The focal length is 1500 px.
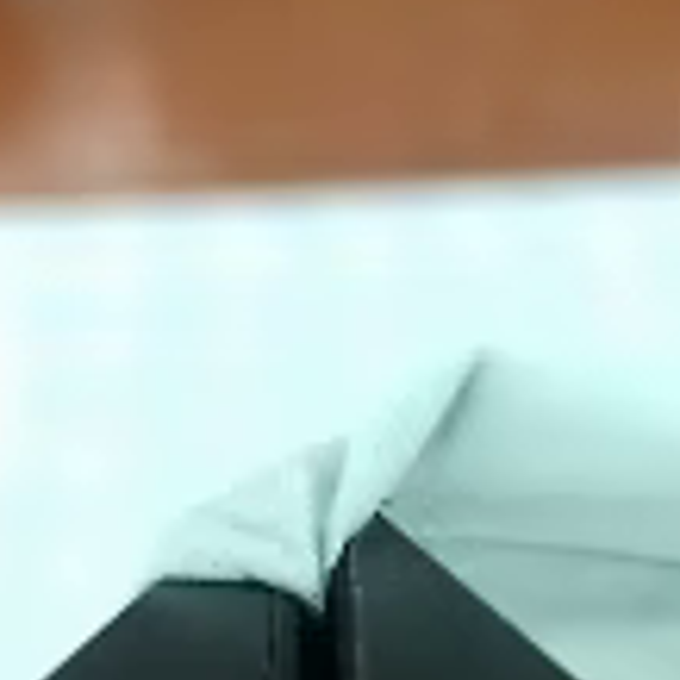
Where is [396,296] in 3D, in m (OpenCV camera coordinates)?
(0.033, -0.026, 0.881)

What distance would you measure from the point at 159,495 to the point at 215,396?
0.07 m

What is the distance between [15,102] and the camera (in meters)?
1.01

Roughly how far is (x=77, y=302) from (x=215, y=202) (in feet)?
0.36

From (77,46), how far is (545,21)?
1.067 feet

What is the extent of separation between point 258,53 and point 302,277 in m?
0.21

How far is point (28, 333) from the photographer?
87.9cm

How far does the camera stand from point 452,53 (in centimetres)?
101.7

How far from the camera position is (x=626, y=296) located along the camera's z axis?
873 mm

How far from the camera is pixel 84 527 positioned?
2.595 feet

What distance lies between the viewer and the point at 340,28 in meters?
1.04

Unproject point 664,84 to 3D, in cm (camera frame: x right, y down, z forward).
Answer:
(21.4, -16.9, 98.8)

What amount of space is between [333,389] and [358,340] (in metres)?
0.04

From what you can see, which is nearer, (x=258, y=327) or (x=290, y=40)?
(x=258, y=327)

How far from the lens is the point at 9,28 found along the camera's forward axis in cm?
105.7

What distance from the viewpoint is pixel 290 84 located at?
100.6 cm

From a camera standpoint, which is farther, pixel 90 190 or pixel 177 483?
pixel 90 190

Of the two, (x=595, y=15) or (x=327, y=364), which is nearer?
(x=327, y=364)

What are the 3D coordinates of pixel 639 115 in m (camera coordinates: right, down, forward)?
(0.194, -0.146, 0.972)

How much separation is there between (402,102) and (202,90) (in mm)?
135

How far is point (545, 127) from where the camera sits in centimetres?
96.8
